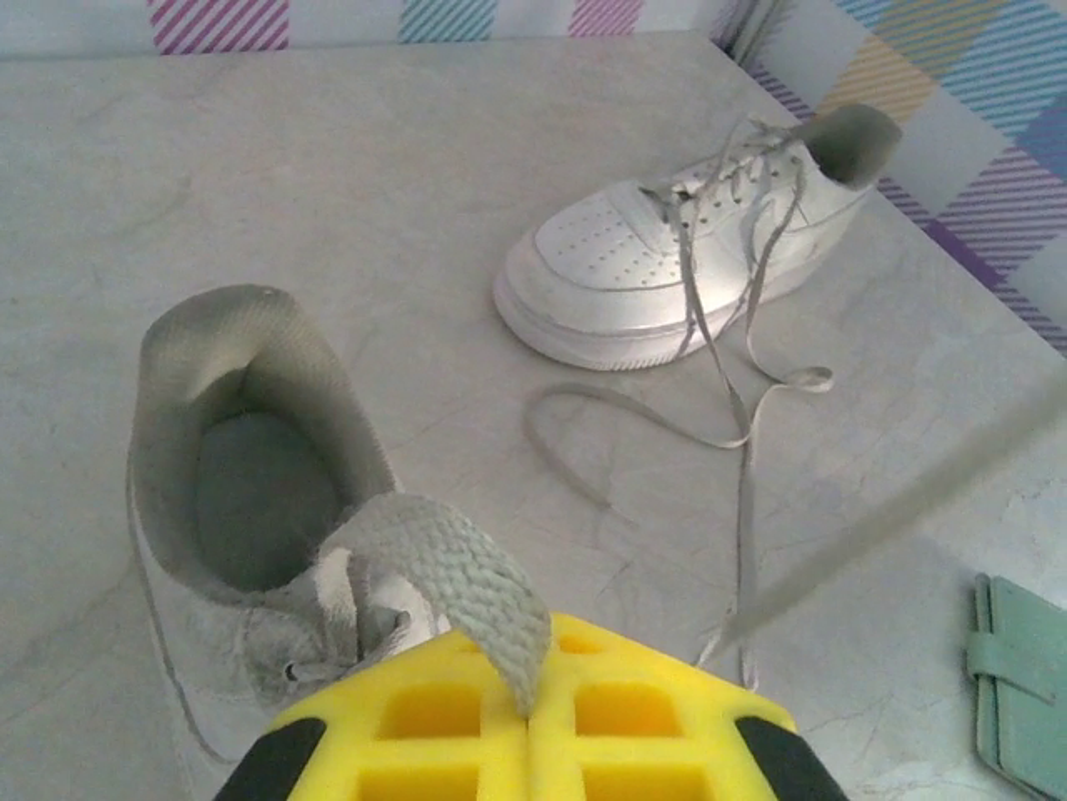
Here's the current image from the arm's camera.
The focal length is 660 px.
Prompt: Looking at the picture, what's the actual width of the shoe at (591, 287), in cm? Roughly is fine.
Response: 9 centimetres wide.

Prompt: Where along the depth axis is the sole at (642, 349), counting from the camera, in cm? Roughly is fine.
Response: I'd estimate 37 centimetres.

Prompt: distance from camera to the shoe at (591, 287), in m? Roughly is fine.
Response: It's 0.34 metres away.

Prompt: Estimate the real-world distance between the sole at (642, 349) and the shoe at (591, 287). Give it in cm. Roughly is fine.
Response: About 5 centimetres.

